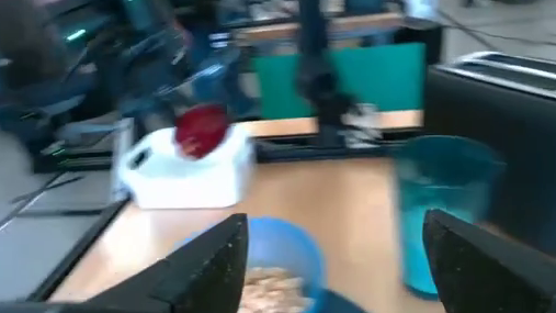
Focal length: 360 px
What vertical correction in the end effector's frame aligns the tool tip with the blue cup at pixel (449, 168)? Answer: down: 6.5 centimetres
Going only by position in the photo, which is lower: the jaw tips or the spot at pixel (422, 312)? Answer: the spot at pixel (422, 312)
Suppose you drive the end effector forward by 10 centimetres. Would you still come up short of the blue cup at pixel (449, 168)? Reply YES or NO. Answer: YES
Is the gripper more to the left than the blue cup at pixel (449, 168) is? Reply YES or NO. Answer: YES
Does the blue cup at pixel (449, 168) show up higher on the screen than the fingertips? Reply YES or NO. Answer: YES
